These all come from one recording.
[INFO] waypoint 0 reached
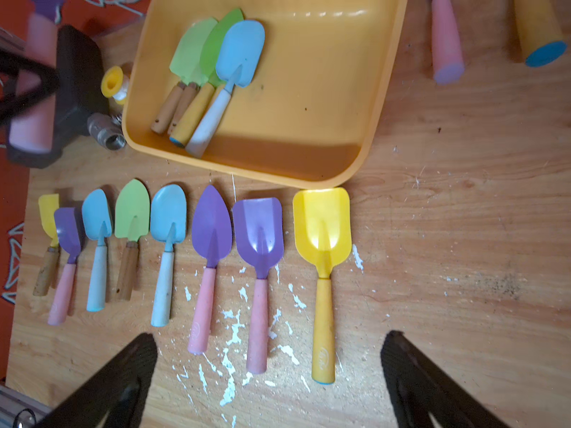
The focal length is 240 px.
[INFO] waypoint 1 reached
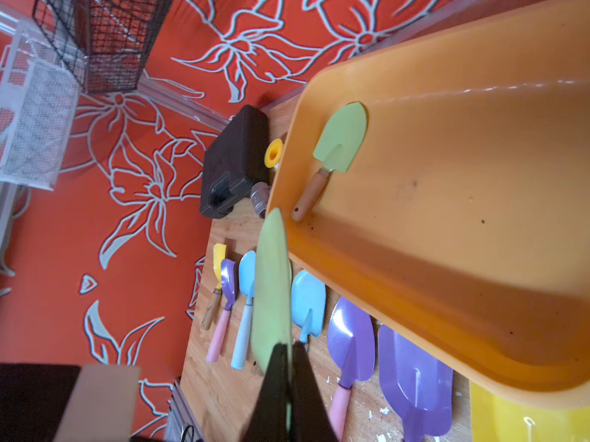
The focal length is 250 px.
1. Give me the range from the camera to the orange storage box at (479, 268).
23 centimetres
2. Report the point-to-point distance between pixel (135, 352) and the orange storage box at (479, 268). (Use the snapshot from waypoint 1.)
79 centimetres
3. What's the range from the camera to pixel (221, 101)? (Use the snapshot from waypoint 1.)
68 centimetres
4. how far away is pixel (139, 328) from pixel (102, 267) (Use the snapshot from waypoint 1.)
18 centimetres
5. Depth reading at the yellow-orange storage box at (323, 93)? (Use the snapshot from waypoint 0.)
32 centimetres
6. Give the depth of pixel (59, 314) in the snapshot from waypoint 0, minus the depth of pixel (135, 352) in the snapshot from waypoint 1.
-24 centimetres
